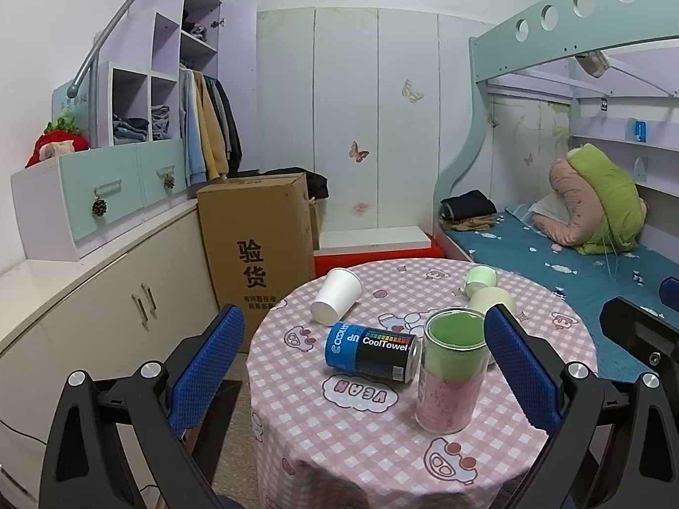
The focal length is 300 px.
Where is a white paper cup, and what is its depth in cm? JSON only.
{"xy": [337, 296], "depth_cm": 48.2}
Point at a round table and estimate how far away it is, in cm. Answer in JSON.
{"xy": [364, 446], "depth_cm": 25.4}
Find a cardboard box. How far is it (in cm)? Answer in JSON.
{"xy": [258, 239], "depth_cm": 117.6}
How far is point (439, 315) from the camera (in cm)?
28.3
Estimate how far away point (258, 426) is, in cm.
30.5
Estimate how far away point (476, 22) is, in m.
1.638
